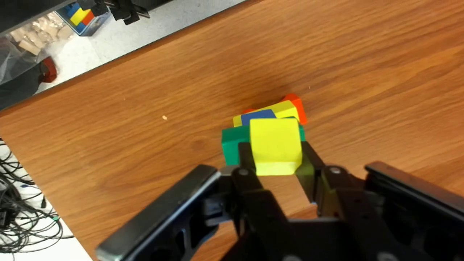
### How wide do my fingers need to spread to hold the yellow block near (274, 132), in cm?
2.9 cm wide.

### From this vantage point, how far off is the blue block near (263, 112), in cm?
The depth is 23.9 cm.

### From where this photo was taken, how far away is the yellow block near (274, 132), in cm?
I'd say 16.1 cm.

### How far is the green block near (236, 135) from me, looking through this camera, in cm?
20.0 cm or so.

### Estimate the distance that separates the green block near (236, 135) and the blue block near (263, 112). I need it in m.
Somewhere around 0.050 m.

